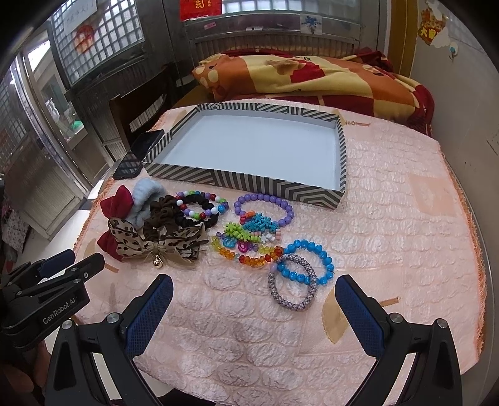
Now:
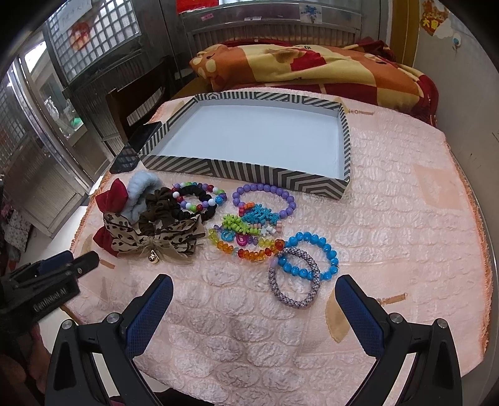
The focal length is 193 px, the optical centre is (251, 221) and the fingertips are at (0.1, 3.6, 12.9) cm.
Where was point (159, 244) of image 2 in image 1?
[163, 250]
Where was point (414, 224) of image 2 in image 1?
[407, 231]
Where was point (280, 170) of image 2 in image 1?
[280, 181]
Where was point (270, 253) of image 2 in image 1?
[270, 259]
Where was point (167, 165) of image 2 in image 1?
[170, 173]
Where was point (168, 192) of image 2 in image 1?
[172, 200]
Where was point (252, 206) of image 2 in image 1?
[253, 215]
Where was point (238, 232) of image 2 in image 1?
[239, 239]
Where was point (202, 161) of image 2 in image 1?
[205, 171]
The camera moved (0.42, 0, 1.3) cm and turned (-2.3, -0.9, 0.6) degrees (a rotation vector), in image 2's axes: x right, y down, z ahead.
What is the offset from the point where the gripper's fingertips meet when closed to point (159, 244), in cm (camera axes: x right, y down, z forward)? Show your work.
In image 1: (163, 250)
Lens distortion: small
Without the rotation = (163, 250) rotated by (2.3, 0.9, -0.6) degrees = (167, 243)
Parallax in x = 167 - 159 = 8 px, too small to triangulate
Depth ≈ 21.1 cm
Right of the camera ≈ -11.0 cm
Down from the camera ≈ 2.8 cm
Offset = (right, down, depth) - fingertips = (-11.0, 2.8, 21.1) - (0.1, 3.6, 12.9) = (-11.1, -0.8, 8.2) cm
If I closed now, would that point be between the fingertips? no
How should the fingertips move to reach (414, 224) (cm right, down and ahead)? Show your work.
In image 1: (407, 231)
Lens distortion: too large to triangulate
Depth ≈ 20.1 cm
Right of the camera ≈ 23.1 cm
Down from the camera ≈ 0.4 cm
Offset = (right, down, depth) - fingertips = (23.1, 0.4, 20.1) - (0.1, 3.6, 12.9) = (23.0, -3.2, 7.2) cm
If I closed now, would that point be between the fingertips? no
